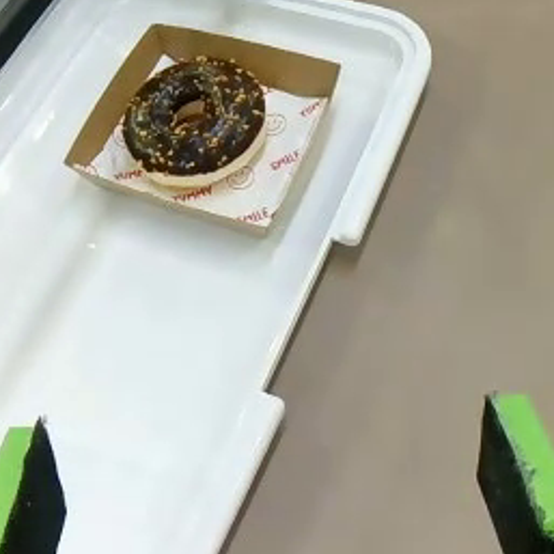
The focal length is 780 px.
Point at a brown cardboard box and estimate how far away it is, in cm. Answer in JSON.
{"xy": [289, 72], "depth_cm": 51.8}
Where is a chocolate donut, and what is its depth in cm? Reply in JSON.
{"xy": [195, 119], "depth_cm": 49.6}
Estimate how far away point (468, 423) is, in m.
0.402
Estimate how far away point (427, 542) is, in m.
0.371
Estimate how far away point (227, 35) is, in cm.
55.5
